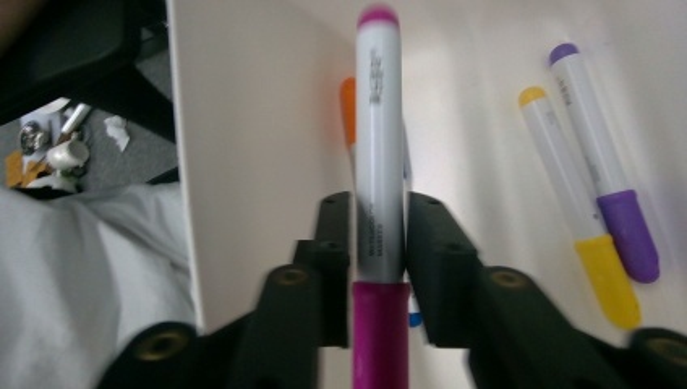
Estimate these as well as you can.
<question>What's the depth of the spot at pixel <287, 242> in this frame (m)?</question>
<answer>It's roughly 0.154 m from the lens.</answer>
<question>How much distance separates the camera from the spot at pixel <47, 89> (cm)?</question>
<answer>About 31.4 cm from the camera.</answer>
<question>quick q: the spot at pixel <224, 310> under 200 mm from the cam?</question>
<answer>yes</answer>
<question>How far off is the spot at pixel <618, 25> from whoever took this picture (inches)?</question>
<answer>Roughly 7.4 in from the viewpoint.</answer>
